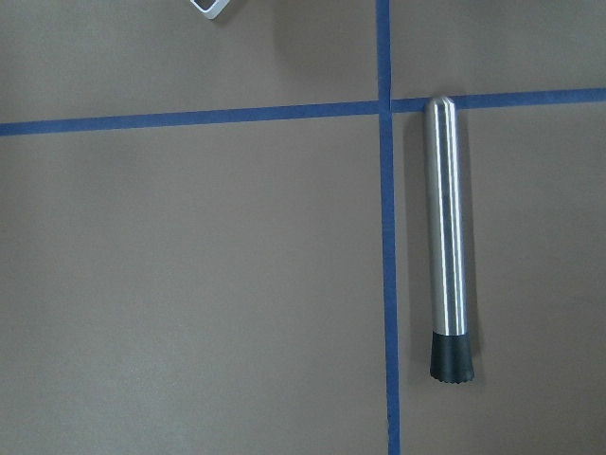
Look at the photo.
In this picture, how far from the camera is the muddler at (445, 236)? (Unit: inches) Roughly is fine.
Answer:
It's 13 inches away.
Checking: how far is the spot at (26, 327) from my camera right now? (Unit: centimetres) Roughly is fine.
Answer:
Maybe 37 centimetres.
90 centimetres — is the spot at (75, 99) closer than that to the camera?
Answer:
Yes
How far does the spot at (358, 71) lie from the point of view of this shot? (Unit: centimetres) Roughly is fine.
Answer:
The spot at (358, 71) sits about 33 centimetres away.
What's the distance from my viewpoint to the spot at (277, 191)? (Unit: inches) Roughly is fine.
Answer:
It's roughly 14 inches from the lens.
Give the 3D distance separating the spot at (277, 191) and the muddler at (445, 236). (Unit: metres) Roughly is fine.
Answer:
Somewhere around 0.13 metres.
